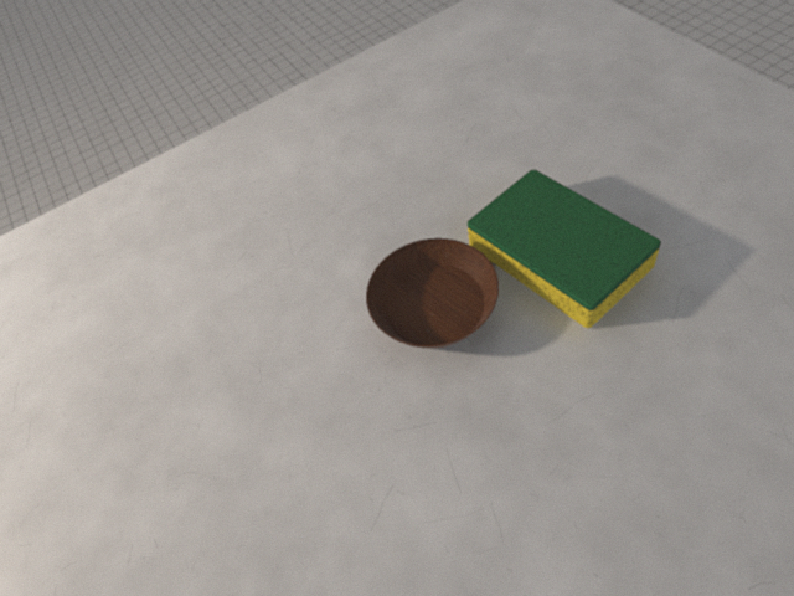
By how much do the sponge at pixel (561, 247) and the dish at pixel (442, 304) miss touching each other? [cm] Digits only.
1.0
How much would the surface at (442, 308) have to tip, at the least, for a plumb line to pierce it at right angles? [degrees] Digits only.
0
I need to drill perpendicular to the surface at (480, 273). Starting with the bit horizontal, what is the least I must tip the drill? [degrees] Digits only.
30
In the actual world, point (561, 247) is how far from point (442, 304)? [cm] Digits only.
9.2
